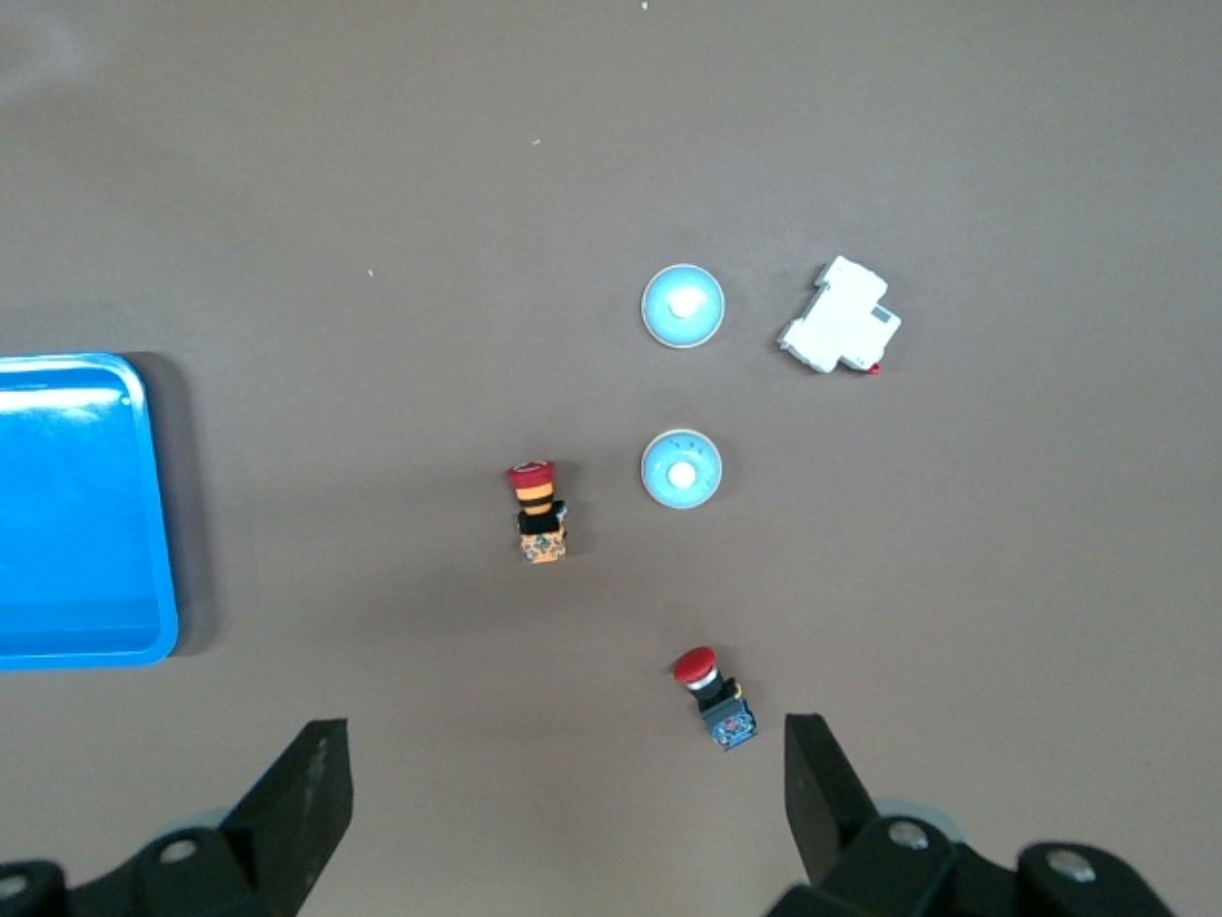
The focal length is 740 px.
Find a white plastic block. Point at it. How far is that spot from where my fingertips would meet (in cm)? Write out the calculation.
Where the fingertips would meet: pixel (566, 730), depth ≈ 16.4 cm
White plastic block: pixel (846, 329), depth ≈ 54.3 cm
Ahead = object depth - fingertip depth = 54.3 - 16.4 = 37.9 cm
Right of the fingertips ≈ 18.1 cm
Down from the fingertips ≈ -15.7 cm
Straight-line distance = √(ahead² + right² + down²) = √(37.9² + 18.1² + (-15.7)²) = 44.8 cm
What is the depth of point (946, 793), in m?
0.626
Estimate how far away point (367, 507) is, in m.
0.621
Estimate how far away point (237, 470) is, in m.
0.623
